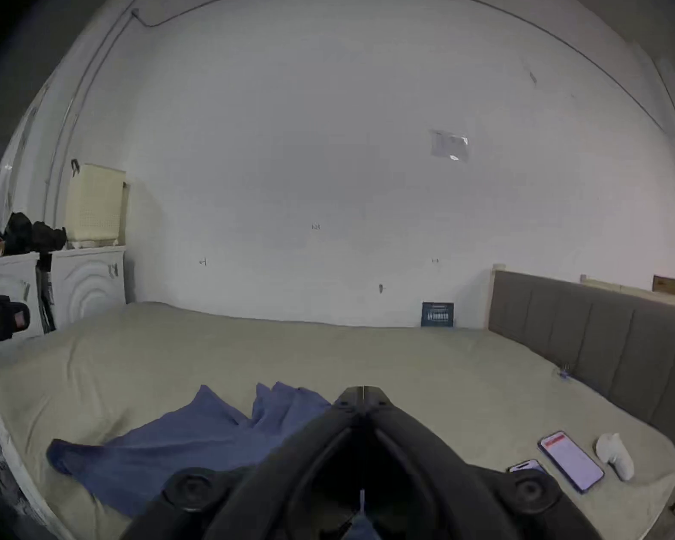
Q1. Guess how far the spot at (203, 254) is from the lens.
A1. ~1228 mm

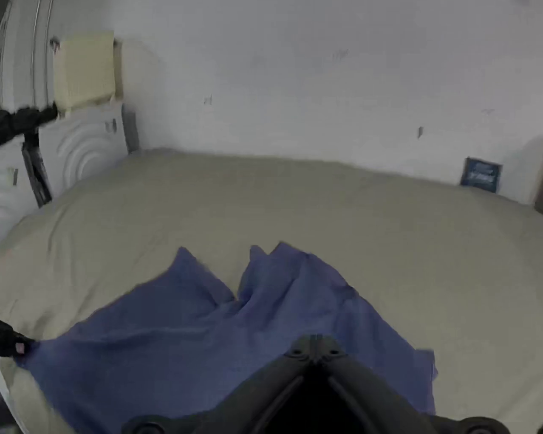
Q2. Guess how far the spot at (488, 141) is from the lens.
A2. ~661 mm

